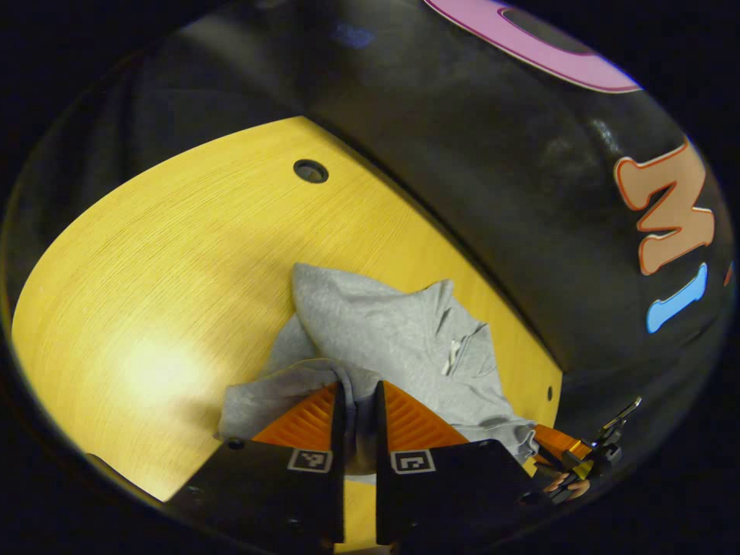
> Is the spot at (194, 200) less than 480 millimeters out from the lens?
Yes
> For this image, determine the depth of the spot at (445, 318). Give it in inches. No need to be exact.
11 inches
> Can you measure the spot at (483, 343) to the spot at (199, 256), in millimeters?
370 millimeters
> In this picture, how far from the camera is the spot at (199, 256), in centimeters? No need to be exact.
20 centimeters
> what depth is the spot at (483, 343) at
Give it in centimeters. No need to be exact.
31 centimeters
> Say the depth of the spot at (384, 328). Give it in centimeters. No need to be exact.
23 centimeters
